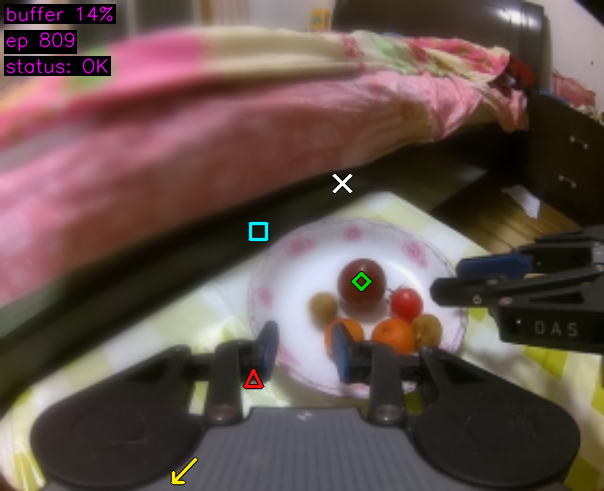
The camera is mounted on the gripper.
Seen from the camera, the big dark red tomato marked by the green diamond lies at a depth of 0.222 meters.
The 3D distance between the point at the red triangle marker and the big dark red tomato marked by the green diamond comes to 0.139 meters.
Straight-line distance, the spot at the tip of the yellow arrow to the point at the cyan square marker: 0.260 meters.
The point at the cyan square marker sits 0.285 meters from the camera.
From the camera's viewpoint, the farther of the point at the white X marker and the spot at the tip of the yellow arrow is the point at the white X marker.
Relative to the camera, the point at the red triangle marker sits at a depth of 0.104 meters.
